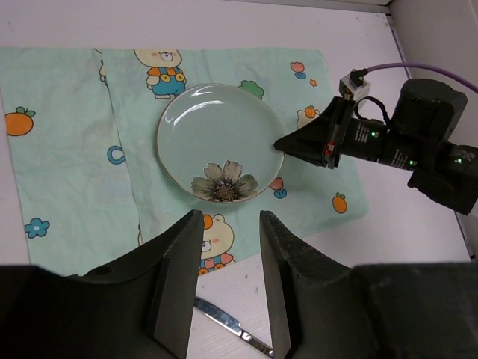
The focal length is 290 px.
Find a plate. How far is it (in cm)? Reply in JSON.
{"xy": [218, 132], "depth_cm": 47.9}
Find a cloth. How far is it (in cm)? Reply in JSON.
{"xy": [93, 179], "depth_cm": 39.1}
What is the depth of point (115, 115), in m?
0.417
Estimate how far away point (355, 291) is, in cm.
3.5
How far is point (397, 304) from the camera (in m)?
0.031
